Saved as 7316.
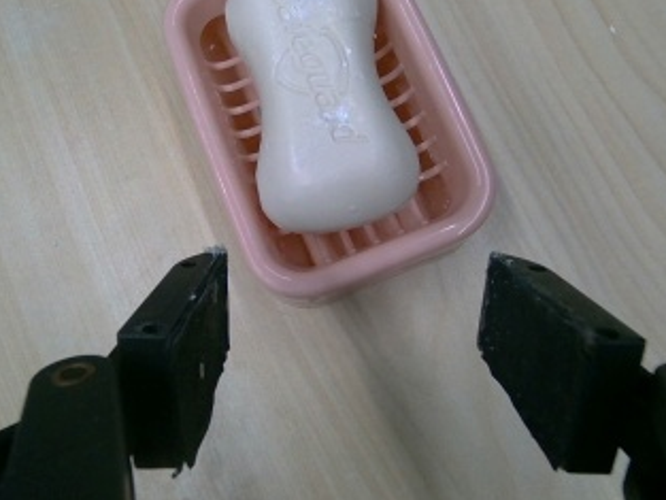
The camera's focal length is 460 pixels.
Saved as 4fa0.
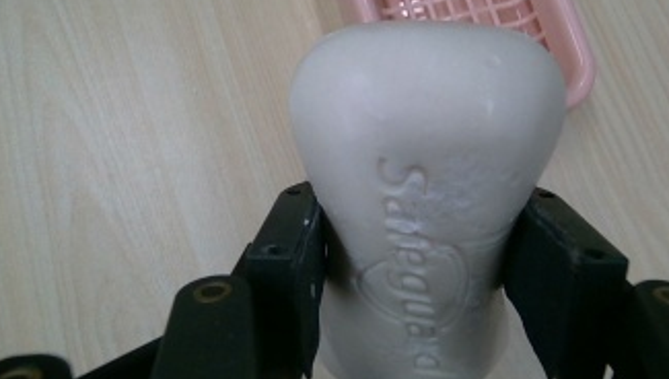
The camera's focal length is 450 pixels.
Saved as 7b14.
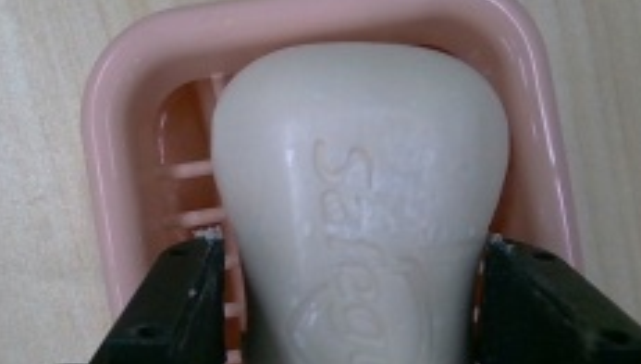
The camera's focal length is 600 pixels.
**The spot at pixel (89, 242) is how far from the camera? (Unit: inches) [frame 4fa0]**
Approximately 7.5 inches.

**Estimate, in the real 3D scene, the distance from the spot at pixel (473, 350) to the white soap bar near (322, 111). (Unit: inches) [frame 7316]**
approx 4.0 inches

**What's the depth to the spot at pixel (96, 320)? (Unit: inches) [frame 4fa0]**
Roughly 7.4 inches from the viewpoint.

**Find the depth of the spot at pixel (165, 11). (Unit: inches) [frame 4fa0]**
I'd say 8.1 inches.

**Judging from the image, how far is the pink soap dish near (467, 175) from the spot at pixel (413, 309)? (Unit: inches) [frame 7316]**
It comes to 2.1 inches.

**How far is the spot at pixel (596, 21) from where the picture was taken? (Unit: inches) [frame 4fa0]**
That's 8.0 inches.

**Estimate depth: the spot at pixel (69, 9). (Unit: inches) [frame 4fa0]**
About 8.2 inches from the camera.

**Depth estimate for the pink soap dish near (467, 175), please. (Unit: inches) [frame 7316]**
Approximately 5.9 inches.

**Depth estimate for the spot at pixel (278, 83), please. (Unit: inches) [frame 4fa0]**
I'd estimate 7.9 inches.

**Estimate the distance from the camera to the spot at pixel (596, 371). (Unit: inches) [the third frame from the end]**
About 2.8 inches.

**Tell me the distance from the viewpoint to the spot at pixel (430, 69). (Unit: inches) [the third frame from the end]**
Depth: 6.0 inches.

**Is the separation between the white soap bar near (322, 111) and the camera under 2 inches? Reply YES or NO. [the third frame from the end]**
NO

